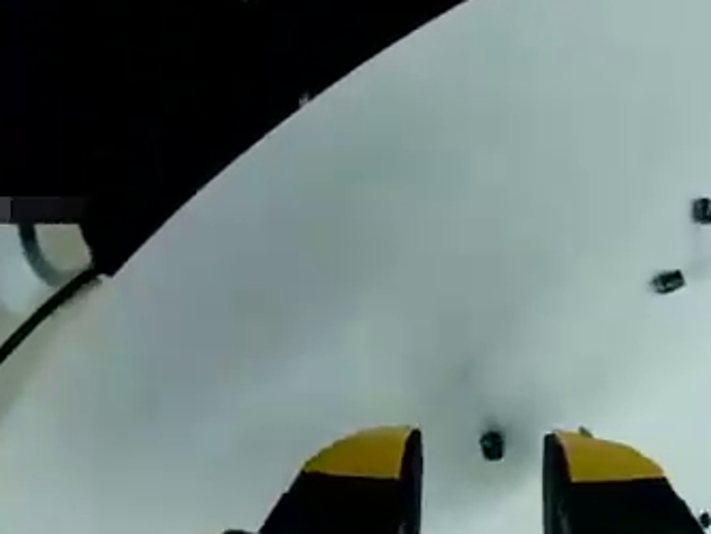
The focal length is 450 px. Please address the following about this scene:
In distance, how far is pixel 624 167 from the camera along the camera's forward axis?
12.6cm

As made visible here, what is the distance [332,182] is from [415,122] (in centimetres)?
3.5

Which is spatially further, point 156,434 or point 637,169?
point 156,434

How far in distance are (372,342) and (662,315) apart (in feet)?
0.308

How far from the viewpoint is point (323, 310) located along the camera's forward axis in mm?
149

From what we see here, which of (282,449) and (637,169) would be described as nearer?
(637,169)

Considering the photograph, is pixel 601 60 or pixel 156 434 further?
pixel 156 434

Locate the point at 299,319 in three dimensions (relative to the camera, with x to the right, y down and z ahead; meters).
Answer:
(-0.019, 0.018, 0.151)

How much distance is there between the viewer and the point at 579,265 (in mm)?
127

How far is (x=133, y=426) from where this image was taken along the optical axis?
0.556ft

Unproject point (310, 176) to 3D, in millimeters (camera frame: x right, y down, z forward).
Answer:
(-16, -31, 156)

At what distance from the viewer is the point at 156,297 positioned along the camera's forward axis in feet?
0.559

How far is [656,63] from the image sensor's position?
12.5 centimetres

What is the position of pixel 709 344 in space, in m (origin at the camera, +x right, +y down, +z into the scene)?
(0.111, 0.029, 0.111)

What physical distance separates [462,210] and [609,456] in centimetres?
8.6

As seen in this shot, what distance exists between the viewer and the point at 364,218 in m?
0.149

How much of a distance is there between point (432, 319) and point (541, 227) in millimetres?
45

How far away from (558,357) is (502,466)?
0.130ft

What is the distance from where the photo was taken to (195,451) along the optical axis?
0.523ft

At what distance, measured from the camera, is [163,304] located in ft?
0.555

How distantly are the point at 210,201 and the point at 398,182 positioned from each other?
7.4cm
